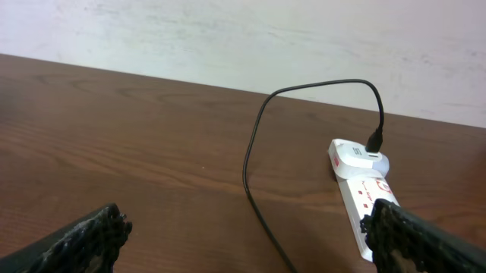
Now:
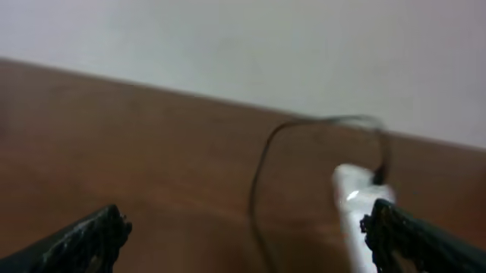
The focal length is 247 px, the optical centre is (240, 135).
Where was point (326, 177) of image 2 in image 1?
[322, 152]
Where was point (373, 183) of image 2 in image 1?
[369, 150]
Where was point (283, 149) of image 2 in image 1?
[277, 127]
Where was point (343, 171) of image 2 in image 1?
[338, 141]
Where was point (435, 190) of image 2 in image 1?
[430, 162]
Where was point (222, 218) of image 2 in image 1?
[217, 191]
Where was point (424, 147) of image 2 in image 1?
[417, 124]
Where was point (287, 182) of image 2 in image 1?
[282, 157]
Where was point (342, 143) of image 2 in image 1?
[336, 122]
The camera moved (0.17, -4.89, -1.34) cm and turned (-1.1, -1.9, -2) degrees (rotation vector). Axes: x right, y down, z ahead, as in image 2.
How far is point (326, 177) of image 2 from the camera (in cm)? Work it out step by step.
Match in image 1: (322, 152)
Lens distortion: small
Without the rotation = (322, 152) rotated by (1.1, 1.9, 2) degrees = (331, 150)
Shift in y = 150 - 177 = -27 px
Pixels from centre = 150 - 135 = 15 px
Depth = (focal length * move down - pixels from centre * move ahead) / shift = (247 * (-4.89) - 15 * (-1.34)) / (-27) = (-1207.83 - (-20.1)) / (-27) = -1187.73 / (-27) = 44.0 cm
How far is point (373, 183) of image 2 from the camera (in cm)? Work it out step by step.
Match in image 1: (369, 150)
Lens distortion: small
Without the rotation = (369, 150) rotated by (1.1, 1.9, 2) degrees = (379, 150)
Shift in y = 150 - 183 = -33 px
Pixels from centre = 150 - 135 = 15 px
Depth = (focal length * move down - pixels from centre * move ahead) / shift = (247 * (-4.89) - 15 * (-1.34)) / (-33) = (-1207.83 - (-20.1)) / (-33) = -1187.73 / (-33) = 36.0 cm
